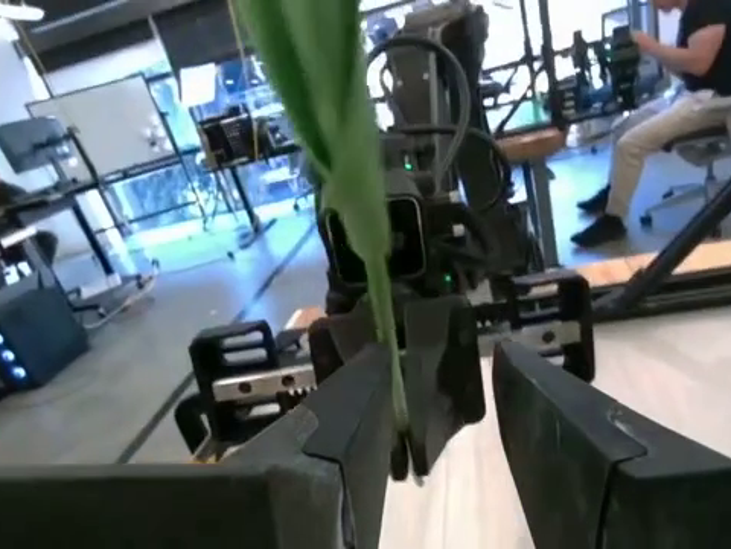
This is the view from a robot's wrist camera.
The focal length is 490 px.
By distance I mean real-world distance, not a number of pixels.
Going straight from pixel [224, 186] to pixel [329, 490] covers 4.6 m.
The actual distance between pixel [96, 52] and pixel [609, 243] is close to 4.1 m.
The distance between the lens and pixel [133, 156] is 4.0 m.
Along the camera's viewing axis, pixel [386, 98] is 0.4 m out.
